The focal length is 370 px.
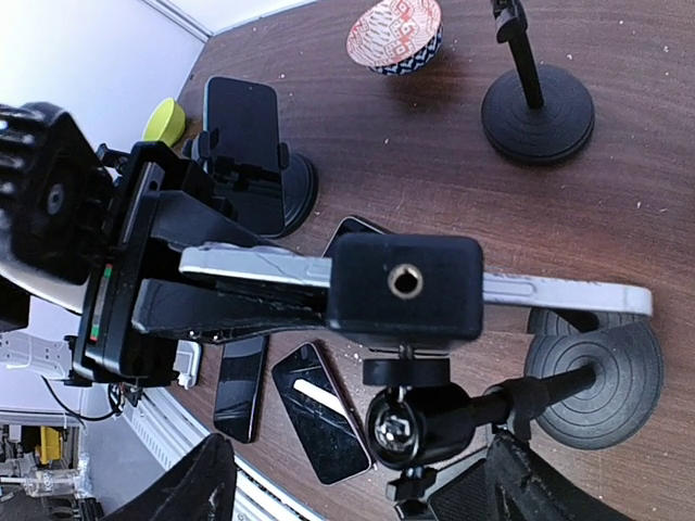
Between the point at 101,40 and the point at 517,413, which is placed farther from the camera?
the point at 101,40

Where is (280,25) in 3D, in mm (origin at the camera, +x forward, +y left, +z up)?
(576, 132, 426)

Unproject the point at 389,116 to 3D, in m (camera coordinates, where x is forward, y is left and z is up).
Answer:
(0.399, -0.042, 0.161)

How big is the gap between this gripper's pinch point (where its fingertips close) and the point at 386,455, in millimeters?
13

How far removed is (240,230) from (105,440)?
2.607 feet

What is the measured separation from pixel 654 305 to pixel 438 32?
1.080 feet

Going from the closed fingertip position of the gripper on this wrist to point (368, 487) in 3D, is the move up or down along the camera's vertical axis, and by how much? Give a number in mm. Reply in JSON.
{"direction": "down", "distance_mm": 171}

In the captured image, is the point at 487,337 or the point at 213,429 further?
the point at 213,429

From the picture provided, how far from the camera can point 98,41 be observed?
57.6 centimetres

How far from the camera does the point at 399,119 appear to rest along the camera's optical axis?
0.391 meters

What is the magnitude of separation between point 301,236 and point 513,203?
0.776 feet

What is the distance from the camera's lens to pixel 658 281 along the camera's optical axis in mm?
225

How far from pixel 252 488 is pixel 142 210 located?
1.322ft

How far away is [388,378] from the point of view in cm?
9.8

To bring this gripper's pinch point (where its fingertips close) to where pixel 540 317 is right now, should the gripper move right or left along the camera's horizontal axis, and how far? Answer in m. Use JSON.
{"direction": "right", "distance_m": 0.052}

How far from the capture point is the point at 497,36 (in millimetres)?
194

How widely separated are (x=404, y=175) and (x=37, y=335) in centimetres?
85.1

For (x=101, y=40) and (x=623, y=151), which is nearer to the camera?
(x=623, y=151)

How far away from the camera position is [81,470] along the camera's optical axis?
0.625m

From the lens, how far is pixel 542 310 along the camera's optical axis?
8.7cm

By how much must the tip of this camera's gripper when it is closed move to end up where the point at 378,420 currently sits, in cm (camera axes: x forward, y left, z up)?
(1.3, -0.6, 0.5)

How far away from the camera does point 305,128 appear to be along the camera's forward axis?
0.467 metres

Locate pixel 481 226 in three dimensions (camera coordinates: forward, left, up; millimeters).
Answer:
(318, -116, 28)

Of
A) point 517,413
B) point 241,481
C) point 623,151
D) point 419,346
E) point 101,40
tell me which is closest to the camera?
point 419,346

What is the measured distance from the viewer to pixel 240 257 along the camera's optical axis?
0.325ft

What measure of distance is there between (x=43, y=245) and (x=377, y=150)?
36.5cm

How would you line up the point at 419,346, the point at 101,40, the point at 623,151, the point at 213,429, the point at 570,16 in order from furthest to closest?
1. the point at 101,40
2. the point at 213,429
3. the point at 570,16
4. the point at 623,151
5. the point at 419,346
